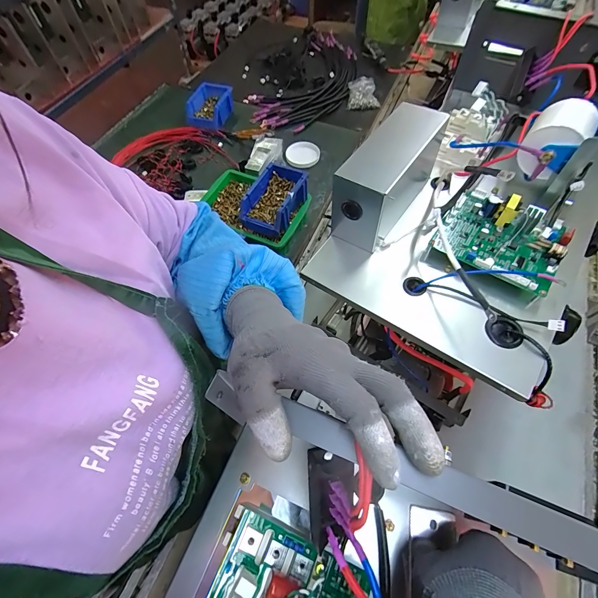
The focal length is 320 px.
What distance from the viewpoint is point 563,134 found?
16.21 inches

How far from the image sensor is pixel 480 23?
1.821ft

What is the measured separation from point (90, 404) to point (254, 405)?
0.09 meters

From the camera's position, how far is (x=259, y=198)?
2.461ft

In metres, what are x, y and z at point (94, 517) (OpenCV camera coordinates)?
(-0.115, 0.123, 0.179)

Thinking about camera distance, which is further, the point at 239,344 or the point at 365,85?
the point at 365,85

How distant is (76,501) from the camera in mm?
172

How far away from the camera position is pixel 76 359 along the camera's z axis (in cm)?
17.5

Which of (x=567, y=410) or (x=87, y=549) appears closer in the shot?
(x=87, y=549)

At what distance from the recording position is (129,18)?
5.703ft

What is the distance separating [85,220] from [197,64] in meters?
2.73

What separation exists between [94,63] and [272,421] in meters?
2.23

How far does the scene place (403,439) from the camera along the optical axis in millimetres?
190

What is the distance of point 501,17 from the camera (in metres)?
0.53

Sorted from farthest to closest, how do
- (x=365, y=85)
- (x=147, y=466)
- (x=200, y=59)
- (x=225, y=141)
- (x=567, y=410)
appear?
(x=200, y=59) → (x=365, y=85) → (x=225, y=141) → (x=567, y=410) → (x=147, y=466)

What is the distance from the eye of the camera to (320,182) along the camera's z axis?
2.955 feet

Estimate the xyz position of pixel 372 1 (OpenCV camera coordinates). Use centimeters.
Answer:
(32.1, -130.3, 141.7)

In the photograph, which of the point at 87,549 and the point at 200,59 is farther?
the point at 200,59

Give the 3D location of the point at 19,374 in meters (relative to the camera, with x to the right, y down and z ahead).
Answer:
(-0.136, 0.037, 0.155)

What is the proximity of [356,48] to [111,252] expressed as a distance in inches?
57.78

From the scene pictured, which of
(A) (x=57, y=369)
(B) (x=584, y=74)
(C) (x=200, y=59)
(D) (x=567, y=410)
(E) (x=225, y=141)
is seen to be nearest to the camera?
(A) (x=57, y=369)

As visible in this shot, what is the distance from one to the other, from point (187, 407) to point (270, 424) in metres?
0.09

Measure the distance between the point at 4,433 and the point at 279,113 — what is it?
1.11 meters
